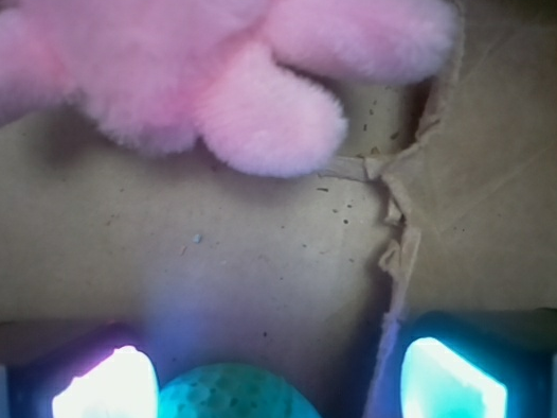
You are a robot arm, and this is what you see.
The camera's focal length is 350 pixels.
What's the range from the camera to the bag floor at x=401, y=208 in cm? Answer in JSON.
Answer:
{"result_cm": 7}
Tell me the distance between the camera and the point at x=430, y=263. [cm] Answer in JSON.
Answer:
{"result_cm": 7}
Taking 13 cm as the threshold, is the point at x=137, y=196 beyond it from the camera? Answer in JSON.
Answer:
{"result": false}
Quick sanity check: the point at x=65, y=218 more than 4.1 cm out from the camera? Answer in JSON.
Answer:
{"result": true}
